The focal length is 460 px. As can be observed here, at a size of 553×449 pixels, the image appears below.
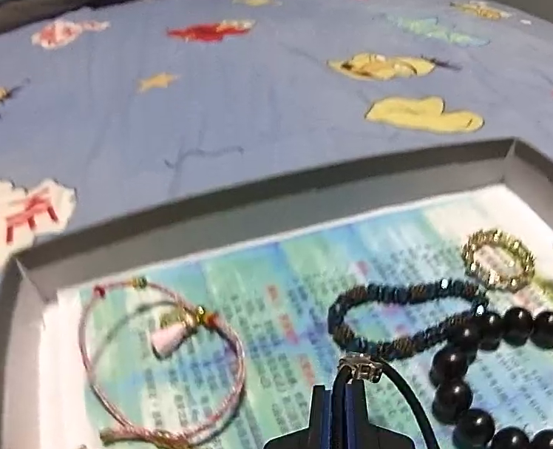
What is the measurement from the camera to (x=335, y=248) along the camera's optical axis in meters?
0.227

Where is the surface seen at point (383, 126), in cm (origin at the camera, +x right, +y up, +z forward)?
(8.1, 7.8, 34.4)

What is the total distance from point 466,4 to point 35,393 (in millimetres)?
1033

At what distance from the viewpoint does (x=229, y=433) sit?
0.501ft

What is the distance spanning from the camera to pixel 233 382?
17.0 centimetres

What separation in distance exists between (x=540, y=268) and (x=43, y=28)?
2.821 ft

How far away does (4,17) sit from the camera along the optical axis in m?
0.774

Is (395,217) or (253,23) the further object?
(253,23)

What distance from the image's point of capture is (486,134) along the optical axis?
1.103 feet

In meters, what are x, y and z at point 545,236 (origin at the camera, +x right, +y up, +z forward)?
(0.152, -0.003, 0.227)

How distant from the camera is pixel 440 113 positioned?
36.7 centimetres

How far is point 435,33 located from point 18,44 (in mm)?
691

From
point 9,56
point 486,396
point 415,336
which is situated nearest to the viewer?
point 486,396

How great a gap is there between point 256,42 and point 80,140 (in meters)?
0.293

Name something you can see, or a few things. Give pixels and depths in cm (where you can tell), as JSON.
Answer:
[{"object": "black bead bracelet", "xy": [543, 387]}, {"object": "grey tray", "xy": [551, 172], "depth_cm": 22.9}, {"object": "thin black cord bracelet", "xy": [417, 410]}, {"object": "dark braided bracelet", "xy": [399, 316]}, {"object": "pink cord bracelet", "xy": [159, 361]}]

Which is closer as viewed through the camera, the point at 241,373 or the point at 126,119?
the point at 241,373

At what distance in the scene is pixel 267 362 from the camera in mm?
177

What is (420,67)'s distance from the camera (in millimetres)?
479
